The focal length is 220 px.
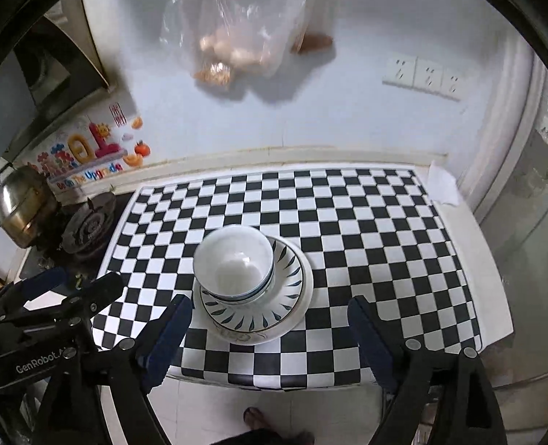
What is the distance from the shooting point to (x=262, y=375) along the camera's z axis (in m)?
0.29

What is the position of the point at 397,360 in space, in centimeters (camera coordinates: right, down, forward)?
(4.8, 5.1, 6.4)

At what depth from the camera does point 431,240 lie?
0.42 metres

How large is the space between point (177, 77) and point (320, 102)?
1.178 feet

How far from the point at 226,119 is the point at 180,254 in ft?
1.18

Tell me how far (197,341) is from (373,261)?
361mm

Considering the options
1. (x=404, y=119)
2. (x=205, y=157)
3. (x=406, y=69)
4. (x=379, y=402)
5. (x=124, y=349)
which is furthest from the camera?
(x=379, y=402)

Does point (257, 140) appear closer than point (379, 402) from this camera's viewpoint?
Yes

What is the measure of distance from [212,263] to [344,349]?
0.25 meters

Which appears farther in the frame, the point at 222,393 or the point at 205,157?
the point at 222,393

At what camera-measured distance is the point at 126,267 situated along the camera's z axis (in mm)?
452

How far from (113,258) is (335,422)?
1.08m

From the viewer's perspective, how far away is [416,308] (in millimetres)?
329

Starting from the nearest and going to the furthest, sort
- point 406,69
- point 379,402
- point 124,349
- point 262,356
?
1. point 124,349
2. point 262,356
3. point 406,69
4. point 379,402

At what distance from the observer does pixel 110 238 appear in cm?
50.5

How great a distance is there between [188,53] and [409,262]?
62.7 cm

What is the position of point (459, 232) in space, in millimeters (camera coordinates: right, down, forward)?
(461, 15, 418)

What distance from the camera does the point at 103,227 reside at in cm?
51.0

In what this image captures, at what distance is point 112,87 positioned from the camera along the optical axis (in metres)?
0.37

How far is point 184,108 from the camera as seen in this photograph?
1.664 ft

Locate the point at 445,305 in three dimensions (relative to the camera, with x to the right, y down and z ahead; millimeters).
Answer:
(333, 152, 319)

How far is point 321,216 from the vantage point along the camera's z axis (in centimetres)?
49.1

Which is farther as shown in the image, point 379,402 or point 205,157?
point 379,402
